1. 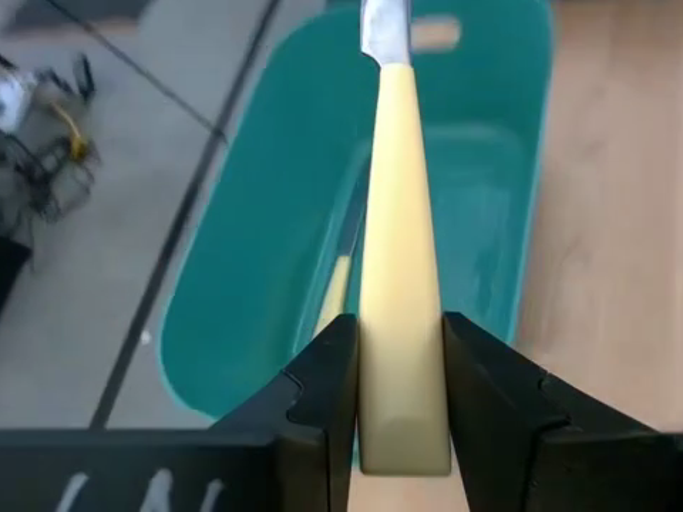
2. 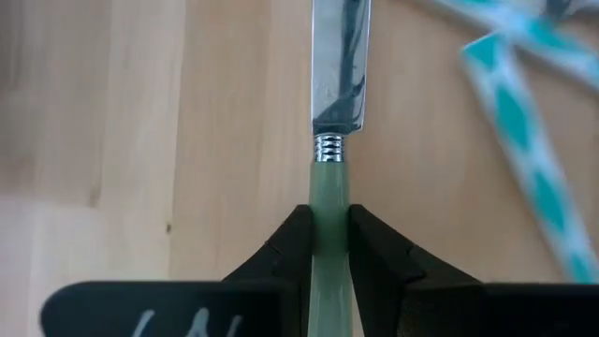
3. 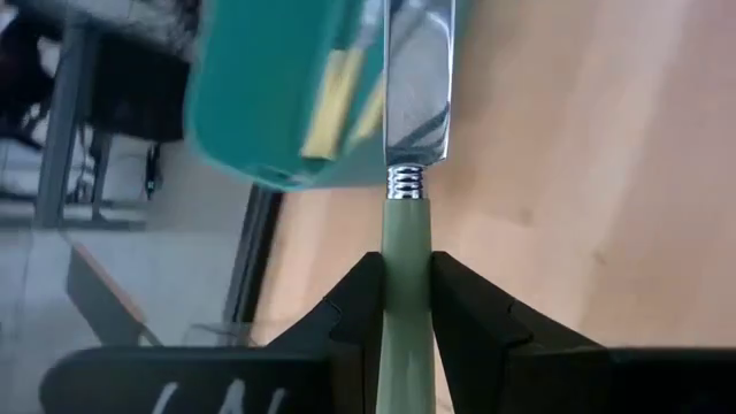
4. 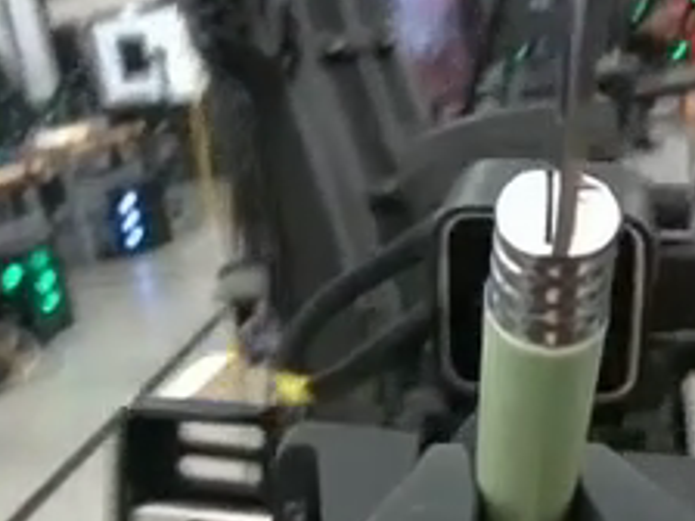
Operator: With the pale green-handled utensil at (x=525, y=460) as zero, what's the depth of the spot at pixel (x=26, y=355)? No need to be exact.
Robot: 439 cm
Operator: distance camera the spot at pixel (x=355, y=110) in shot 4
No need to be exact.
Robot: 40 cm
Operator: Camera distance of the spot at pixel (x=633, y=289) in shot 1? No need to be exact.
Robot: 28 cm
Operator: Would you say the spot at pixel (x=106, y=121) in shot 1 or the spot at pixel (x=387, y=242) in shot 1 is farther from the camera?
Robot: The spot at pixel (x=106, y=121) in shot 1
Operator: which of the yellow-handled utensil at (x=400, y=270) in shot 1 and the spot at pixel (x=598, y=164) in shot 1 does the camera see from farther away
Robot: The spot at pixel (x=598, y=164) in shot 1
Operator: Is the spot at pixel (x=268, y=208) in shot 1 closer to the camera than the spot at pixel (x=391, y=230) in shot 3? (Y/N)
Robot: N
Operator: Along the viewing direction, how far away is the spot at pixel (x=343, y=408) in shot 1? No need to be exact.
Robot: 7 cm
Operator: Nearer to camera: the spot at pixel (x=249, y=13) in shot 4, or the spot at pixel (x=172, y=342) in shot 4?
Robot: The spot at pixel (x=249, y=13) in shot 4
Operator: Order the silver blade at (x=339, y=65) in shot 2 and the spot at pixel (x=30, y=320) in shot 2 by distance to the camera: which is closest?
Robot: The silver blade at (x=339, y=65) in shot 2
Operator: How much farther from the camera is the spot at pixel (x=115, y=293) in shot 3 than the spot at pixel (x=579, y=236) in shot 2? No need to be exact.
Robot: 256 cm
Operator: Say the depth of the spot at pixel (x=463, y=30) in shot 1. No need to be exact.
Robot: 30 cm
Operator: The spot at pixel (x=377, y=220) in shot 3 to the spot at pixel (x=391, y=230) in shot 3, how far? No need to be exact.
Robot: 24 cm
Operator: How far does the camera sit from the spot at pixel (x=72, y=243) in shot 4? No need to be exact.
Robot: 502 cm
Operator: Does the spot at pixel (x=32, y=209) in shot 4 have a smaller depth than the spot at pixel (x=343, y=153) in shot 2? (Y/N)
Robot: N
